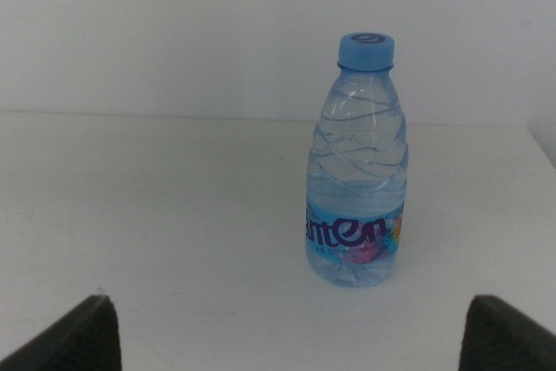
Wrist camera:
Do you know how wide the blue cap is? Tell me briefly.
Best guess: 3.0 cm.
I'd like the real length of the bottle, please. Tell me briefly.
Around 16.5 cm, longest side.
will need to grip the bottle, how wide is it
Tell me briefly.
About 6.1 cm, judging by the image.
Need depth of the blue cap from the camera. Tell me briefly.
Around 31.3 cm.
